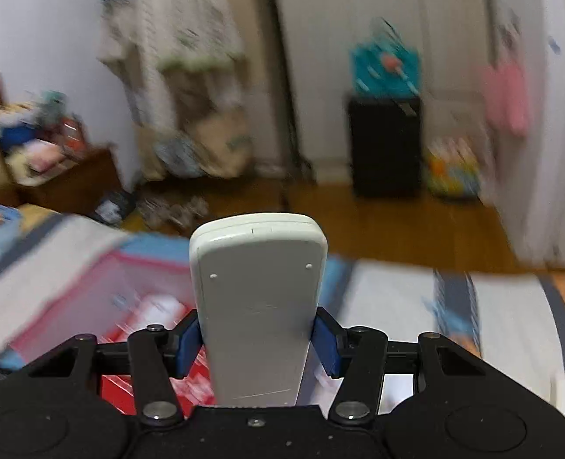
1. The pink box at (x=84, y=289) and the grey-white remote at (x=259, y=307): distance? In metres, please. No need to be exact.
0.4
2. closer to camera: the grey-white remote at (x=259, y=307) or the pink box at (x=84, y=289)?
grey-white remote
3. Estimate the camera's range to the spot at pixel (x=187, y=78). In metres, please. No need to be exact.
1.6
